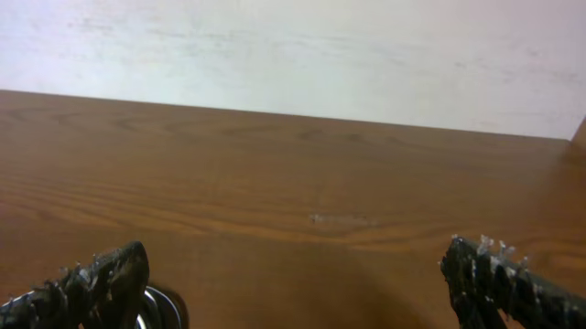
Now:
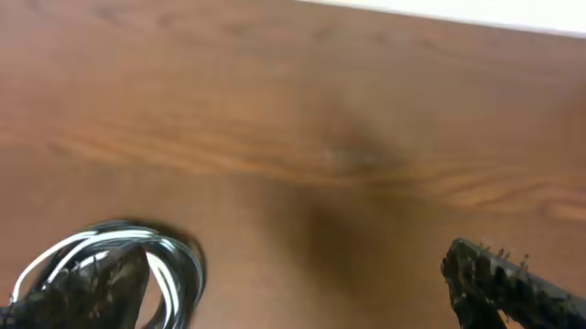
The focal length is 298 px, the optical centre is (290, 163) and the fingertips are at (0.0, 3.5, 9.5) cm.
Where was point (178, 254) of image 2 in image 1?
[158, 306]
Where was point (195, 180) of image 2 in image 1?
[185, 241]
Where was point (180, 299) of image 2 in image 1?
out of view
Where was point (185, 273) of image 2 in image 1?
[163, 325]
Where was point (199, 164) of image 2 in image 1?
[190, 228]
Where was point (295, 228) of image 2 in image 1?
[285, 280]
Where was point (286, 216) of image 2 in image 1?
[275, 270]
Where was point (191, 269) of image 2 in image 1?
[171, 322]
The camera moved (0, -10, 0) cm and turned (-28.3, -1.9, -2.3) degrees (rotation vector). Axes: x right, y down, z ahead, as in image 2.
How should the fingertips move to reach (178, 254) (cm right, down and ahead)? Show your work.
In image 1: (158, 306)
Lens distortion: small
Without the rotation = (158, 306) rotated by (28.3, 1.9, 2.3) degrees = (179, 144)
Disparity in y = 144 - 254 = -110 px
Pixels from centre = 144 - 163 = -19 px
Depth = (focal length * move down - pixels from centre * move ahead) / disparity = (298 * (-10) - (-19) * 0) / (-110) = (-2980 - 0) / (-110) = -2980 / (-110) = 27.1 cm
Right of the camera ≈ -10.3 cm
Down from the camera ≈ 8.4 cm
From the fingertips = (right, down, depth) - fingertips = (-10.3, 8.4, 27.1) - (0.0, 3.5, 9.5) = (-10.3, 4.9, 17.6) cm
Would closing now pinch that exact spot? no
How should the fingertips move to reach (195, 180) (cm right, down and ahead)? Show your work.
In image 1: (185, 241)
Lens distortion: small
Without the rotation = (185, 241) rotated by (28.3, 1.9, 2.3) degrees = (196, 87)
Disparity in y = 87 - 180 = -93 px
Pixels from centre = 87 - 163 = -76 px
Depth = (focal length * move down - pixels from centre * move ahead) / disparity = (298 * (-10) - (-76) * 0) / (-93) = (-2980 - 0) / (-93) = -2980 / (-93) = 32.0 cm
Right of the camera = (x - centre x) * depth / focal length = (195 - 290) * 32.0 / 298 = -10.2 cm
Down from the camera = (y - centre y) * depth / focal length = (180 - 163) * 32.0 / 298 = 1.8 cm
From the fingertips = (right, down, depth) - fingertips = (-10.2, 1.8, 32.0) - (0.0, 3.5, 9.5) = (-10.2, -1.7, 22.5) cm
Would closing now pinch that exact spot? no
